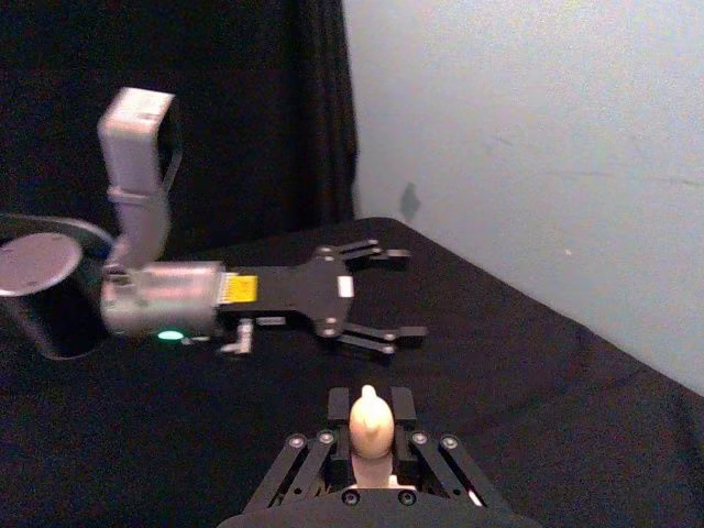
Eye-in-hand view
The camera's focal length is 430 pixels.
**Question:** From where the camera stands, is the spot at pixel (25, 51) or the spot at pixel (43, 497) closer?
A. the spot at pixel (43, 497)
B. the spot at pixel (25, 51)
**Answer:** A

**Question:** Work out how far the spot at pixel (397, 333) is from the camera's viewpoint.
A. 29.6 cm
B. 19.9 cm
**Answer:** A

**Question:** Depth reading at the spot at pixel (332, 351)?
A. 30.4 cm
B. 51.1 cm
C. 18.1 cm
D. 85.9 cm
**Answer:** A

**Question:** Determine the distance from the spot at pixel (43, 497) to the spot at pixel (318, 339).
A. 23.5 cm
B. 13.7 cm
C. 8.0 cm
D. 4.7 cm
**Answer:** A

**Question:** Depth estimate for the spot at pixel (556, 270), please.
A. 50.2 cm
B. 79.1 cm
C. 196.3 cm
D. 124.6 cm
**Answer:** A

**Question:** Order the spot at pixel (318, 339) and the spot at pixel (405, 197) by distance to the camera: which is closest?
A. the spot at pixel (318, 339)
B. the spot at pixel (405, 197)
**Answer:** A

